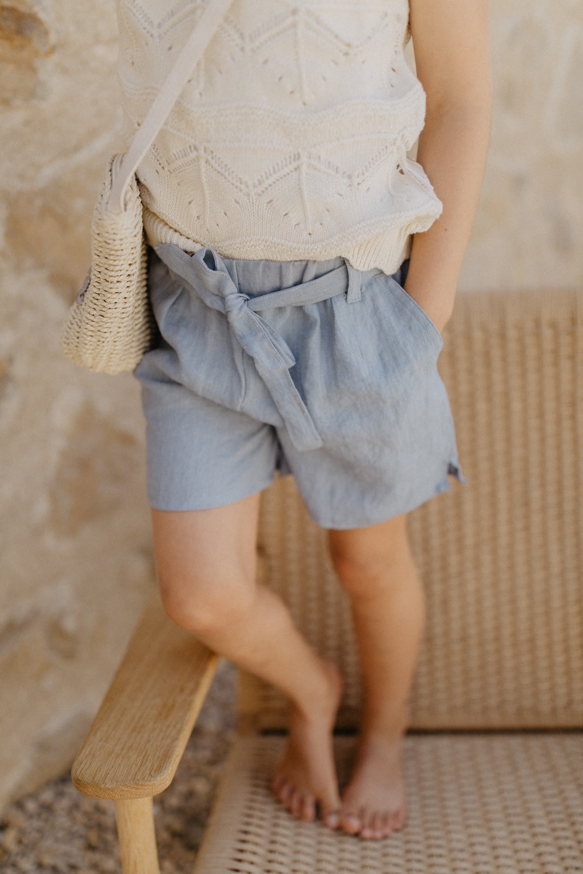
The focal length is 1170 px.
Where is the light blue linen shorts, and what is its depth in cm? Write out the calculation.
Pixel: (293, 388)
Opposite edges: (159, 343), (453, 441)
Span in pixels = √((453 - 159)² + (441 - 343)²) = 310 px
Actual span ≈ 25.9 cm
Distance from the camera = focal length × actual span / span in pixels = 1170 × 25.9 / 310 = 97.8 cm
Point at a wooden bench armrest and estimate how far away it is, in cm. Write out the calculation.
Pixel: (145, 712)
Opposite edges: (109, 796), (182, 629)
Span in pixels = √((182 - 109)² + (796 - 629)²) = 182 px
Actual span ≈ 15.6 cm
Distance from the camera = focal length × actual span / span in pixels = 1170 × 15.6 / 182 = 100.3 cm
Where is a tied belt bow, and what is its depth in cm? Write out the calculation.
Pixel: (259, 329)
Opposite edges: (206, 248), (322, 444)
Span in pixels = √((322 - 206)² + (444 - 248)²) = 228 px
Actual span ≈ 18.4 cm
Distance from the camera = focal length × actual span / span in pixels = 1170 × 18.4 / 228 = 94.4 cm
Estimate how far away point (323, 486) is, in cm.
103.7
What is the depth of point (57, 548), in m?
1.40
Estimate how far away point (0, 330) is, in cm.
126.5
